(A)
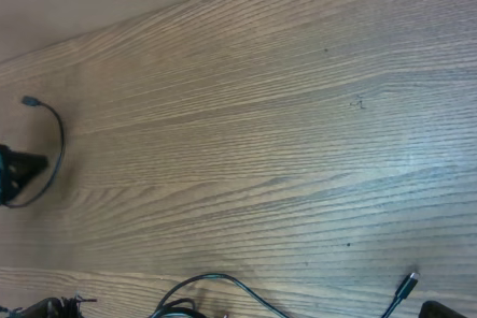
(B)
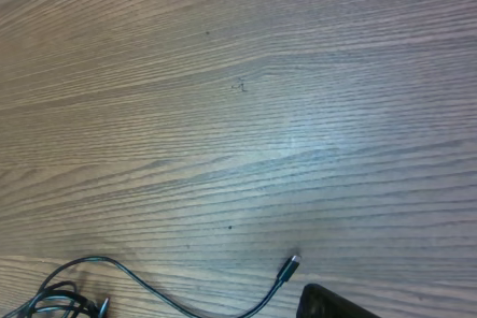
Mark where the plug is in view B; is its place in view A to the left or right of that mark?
Right
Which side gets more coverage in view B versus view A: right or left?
Right
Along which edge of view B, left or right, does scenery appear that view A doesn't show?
Right
